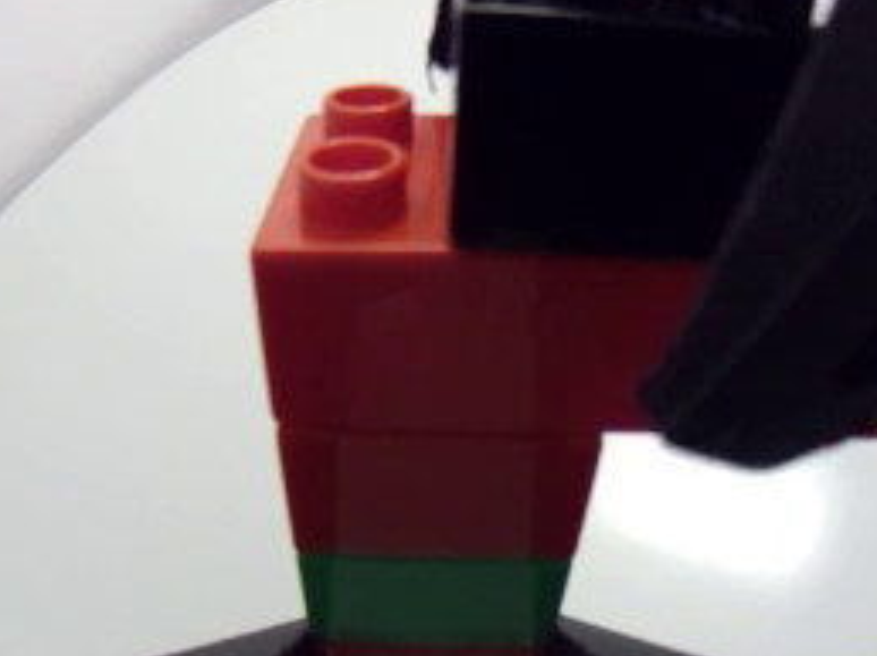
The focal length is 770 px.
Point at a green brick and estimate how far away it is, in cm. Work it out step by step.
Pixel: (453, 603)
Opposite edges: (302, 597), (557, 605)
Size in the image = sqrt((557 - 302)**2 + (605 - 597)**2) = 255 px
True size ~ 3.1 cm
Depth = focal length * true size / size in the image = 770 * 3.1 / 255 = 9.4 cm
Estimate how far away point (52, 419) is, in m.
0.401
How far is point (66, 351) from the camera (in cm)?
43.4
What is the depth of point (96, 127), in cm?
62.1
